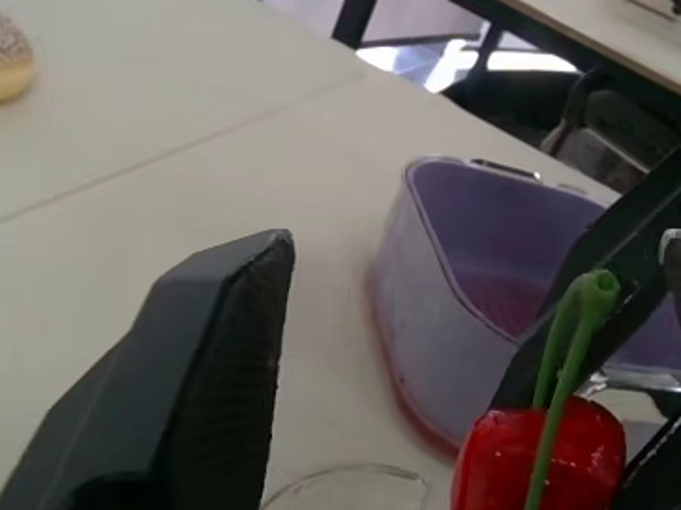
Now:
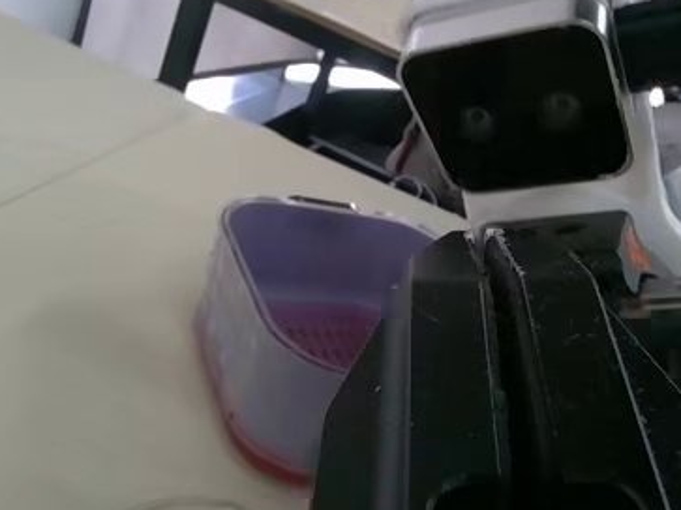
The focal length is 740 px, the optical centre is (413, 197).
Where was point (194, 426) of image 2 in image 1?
[361, 386]
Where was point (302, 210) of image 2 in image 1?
[486, 175]
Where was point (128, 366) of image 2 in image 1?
[299, 316]
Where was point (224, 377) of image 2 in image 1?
[396, 340]
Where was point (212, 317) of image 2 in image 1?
[387, 276]
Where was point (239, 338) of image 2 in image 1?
[417, 300]
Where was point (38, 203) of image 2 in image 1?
[221, 146]
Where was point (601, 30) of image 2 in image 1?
moved
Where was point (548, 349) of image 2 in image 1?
on the gripper
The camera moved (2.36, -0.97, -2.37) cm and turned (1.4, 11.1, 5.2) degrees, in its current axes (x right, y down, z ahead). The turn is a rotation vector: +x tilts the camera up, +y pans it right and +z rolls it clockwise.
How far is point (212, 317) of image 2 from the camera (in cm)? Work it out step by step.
Same point in image 1: (387, 276)
Lens distortion: small
Without the rotation = (387, 276) rotated by (-1.4, -11.1, -5.2) degrees = (249, 305)
Parallax in x = 249 - 212 = 37 px
Pixels from centre = 249 - 413 = -164 px
Depth = (focal length · move right - pixels from centre · move ahead) / parallax = (740 · 2.36 - (-164) · (-2.37)) / 37 = (1746.4 - 388.68) / 37 = 1357.72 / 37 = 36.7 cm
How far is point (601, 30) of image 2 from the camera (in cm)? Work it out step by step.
Same point in image 1: it moved, so can't triangulate
Depth by eye ≈ 13.1 cm
